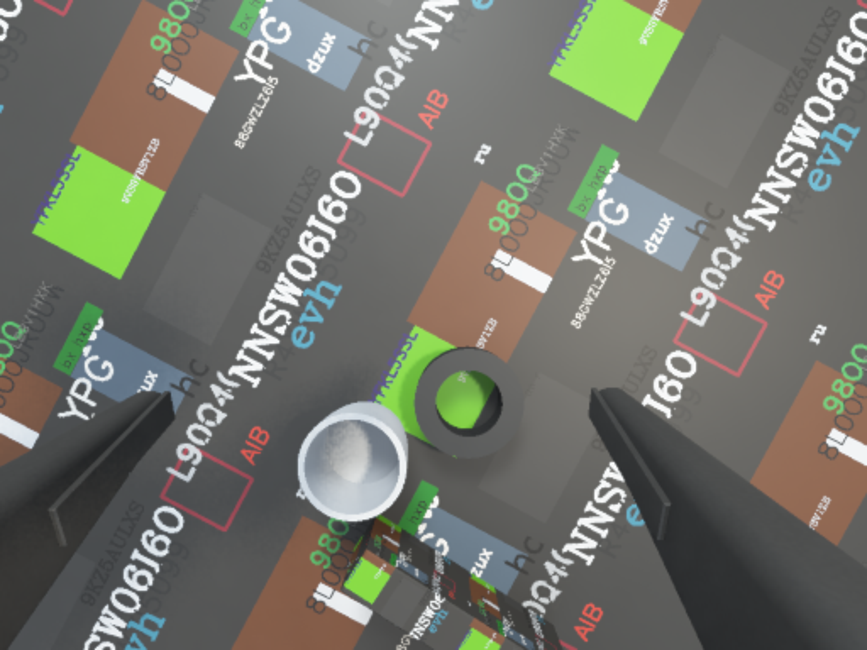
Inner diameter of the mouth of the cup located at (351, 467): 4.1 cm
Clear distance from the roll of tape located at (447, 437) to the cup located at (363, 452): 0.8 cm
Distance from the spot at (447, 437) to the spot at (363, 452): 4.5 cm
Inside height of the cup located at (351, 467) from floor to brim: 3.8 cm
